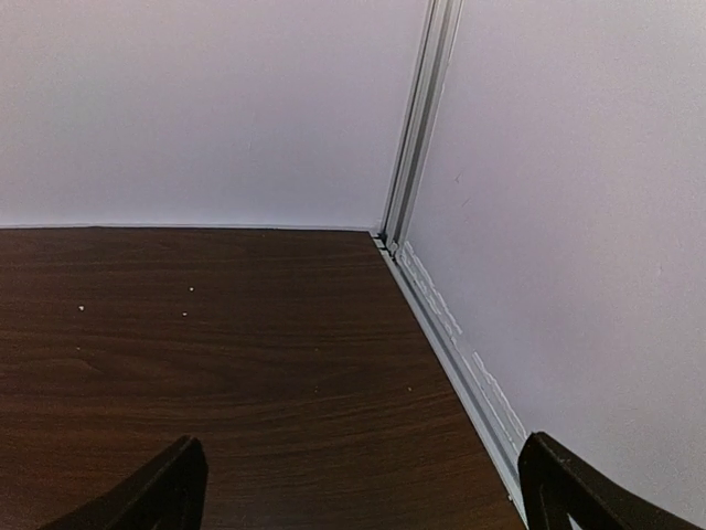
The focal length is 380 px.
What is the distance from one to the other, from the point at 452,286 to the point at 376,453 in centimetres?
22.0

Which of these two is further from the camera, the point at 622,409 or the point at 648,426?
the point at 622,409

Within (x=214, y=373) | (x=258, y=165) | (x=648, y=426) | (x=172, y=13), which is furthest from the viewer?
(x=258, y=165)

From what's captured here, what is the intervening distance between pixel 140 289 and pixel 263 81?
27.8cm

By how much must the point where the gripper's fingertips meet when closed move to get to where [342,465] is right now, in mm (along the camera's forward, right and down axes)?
(131, -12, 80)

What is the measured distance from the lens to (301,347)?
1.024ft

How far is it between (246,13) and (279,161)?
0.196 meters

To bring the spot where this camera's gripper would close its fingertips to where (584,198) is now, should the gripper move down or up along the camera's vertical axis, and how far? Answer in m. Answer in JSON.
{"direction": "up", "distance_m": 0.102}

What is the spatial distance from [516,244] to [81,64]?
1.738 feet

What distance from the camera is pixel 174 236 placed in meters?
0.424

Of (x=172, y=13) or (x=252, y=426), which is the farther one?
(x=172, y=13)

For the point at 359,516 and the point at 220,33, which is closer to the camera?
the point at 359,516

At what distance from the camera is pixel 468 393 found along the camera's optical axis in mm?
296

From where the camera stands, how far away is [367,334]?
13.48 inches

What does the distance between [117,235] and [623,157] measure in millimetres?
522

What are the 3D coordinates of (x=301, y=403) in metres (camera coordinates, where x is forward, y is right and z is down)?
(0.262, -0.042, 0.104)

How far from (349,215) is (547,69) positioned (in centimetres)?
33.8

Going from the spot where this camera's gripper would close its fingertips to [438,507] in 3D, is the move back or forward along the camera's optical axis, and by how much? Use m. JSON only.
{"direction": "forward", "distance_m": 0.111}

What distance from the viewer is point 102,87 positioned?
349mm

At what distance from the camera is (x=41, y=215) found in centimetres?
40.0

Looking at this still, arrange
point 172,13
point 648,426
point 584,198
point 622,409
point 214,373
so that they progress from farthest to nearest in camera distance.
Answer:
point 172,13, point 214,373, point 584,198, point 622,409, point 648,426

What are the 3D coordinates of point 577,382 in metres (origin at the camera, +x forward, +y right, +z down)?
(0.233, 0.161, 0.088)

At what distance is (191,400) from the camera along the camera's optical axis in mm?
241

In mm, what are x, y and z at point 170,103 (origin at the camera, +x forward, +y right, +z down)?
(388, -229, -194)

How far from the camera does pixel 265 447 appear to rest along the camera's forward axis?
22.3cm

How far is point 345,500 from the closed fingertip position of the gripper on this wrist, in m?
0.144

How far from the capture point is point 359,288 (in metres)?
0.403
